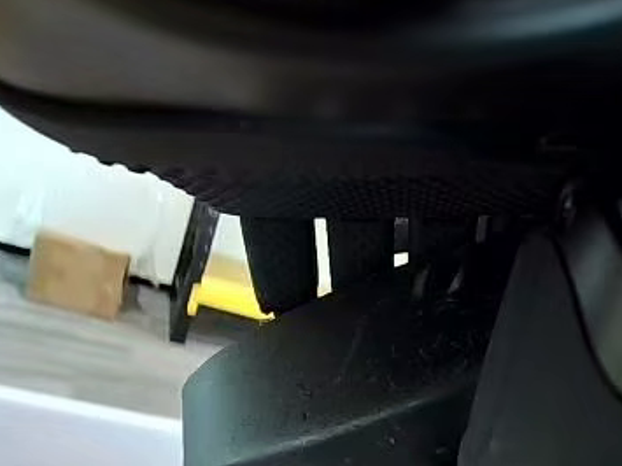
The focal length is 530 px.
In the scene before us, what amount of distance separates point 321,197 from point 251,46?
0.032m

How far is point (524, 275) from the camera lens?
68mm

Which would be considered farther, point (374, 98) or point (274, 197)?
point (274, 197)

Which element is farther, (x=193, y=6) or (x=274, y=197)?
(x=274, y=197)

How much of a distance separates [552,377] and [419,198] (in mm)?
30

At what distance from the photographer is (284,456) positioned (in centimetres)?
10.0

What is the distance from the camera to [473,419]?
77 millimetres

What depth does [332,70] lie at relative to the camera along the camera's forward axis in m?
0.053

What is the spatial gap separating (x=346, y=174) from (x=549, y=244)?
0.027 m

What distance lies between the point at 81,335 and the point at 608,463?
5.140ft

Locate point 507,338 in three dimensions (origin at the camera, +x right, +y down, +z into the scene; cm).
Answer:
(2.7, 1.5, 7.1)

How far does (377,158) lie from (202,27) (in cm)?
2.1

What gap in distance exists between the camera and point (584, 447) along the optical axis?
5.9 centimetres

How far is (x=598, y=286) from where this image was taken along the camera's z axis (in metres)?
0.056

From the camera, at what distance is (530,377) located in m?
0.065

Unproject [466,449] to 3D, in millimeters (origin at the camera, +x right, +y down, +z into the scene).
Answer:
(25, 35, 79)

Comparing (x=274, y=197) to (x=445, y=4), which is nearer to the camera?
(x=445, y=4)

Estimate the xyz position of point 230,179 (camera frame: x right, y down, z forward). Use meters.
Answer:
(-0.011, -0.007, 0.077)

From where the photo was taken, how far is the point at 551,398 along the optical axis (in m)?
0.062

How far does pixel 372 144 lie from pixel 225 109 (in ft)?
0.050

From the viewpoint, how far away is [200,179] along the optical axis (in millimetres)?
80
